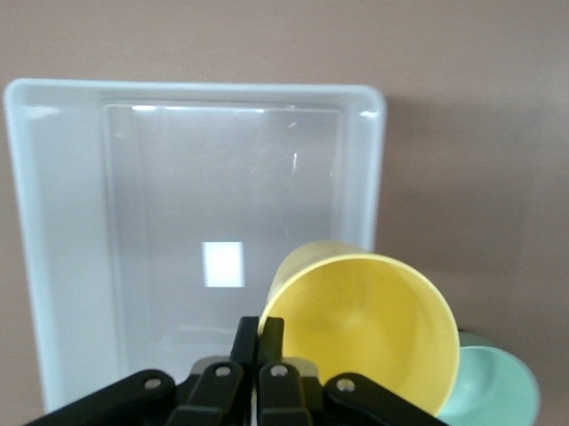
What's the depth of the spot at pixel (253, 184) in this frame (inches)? Approximately 14.3 in
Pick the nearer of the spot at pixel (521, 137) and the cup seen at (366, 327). The cup seen at (366, 327)
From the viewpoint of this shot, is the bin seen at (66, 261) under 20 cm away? No
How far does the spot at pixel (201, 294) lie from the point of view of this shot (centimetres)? Approximately 39.3 cm
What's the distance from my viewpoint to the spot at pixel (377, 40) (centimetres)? Approximately 32.8 cm
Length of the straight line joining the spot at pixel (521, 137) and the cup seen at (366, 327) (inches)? Approximately 9.3 in
